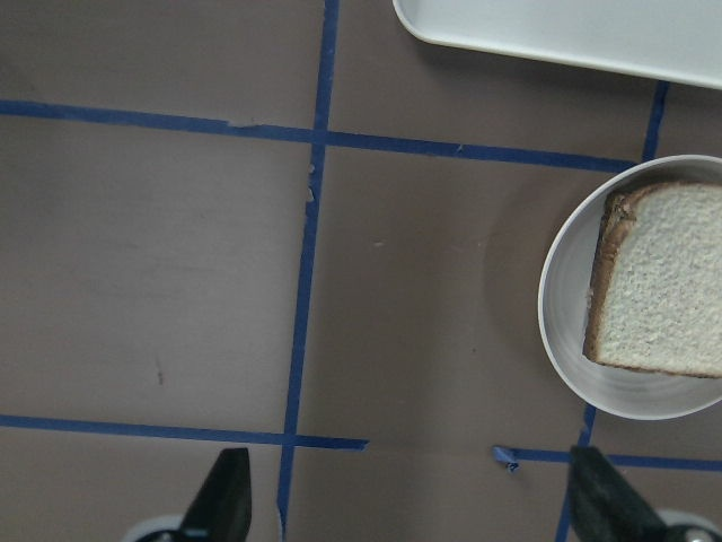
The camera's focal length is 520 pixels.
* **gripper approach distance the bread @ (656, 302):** 218 mm
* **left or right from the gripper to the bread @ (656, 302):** right
